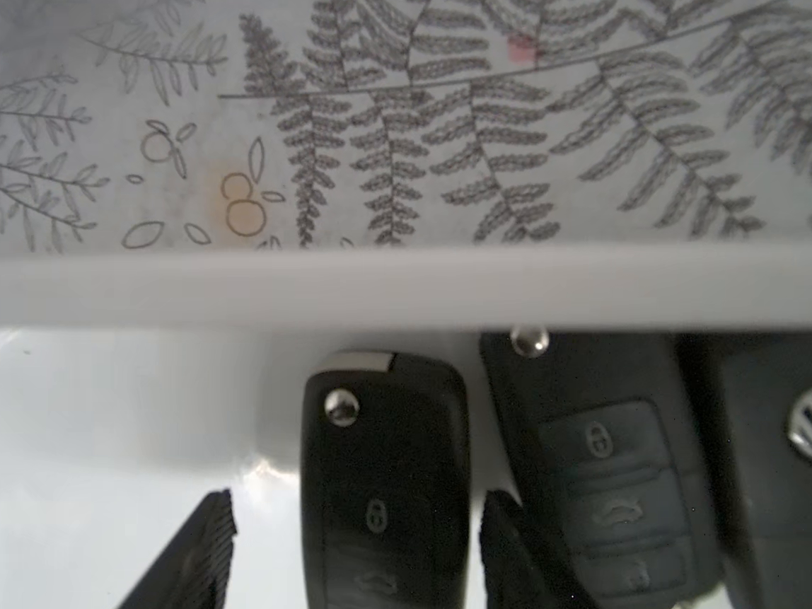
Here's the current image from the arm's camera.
Gripper pointing at the black car key at (x=384, y=410) with under 40 mm of offset from its axis?

yes

Distance of the black car key at (x=384, y=410) from the lens (millimetres)?

Close to 90 mm.

